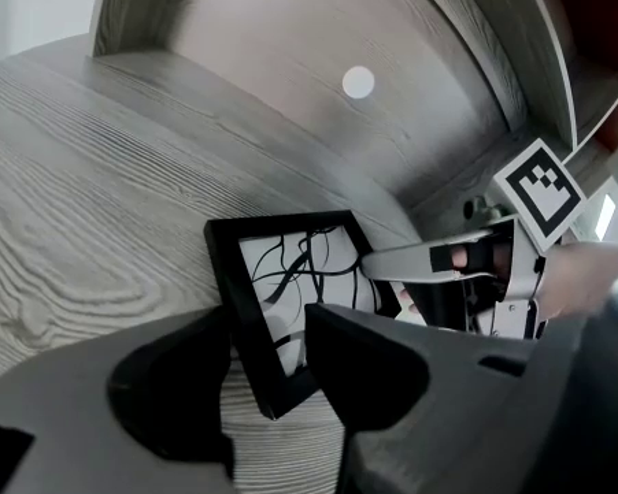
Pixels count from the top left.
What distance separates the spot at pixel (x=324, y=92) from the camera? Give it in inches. 10.2 inches.
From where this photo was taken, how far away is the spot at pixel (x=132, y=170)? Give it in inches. 3.7 inches.
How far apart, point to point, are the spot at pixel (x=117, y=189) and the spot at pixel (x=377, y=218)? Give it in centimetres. 31.1 centimetres.
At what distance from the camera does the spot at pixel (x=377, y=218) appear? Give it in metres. 0.310 metres.
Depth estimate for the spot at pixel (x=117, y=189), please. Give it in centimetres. 8.5 centimetres.
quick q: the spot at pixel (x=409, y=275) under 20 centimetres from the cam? Yes.
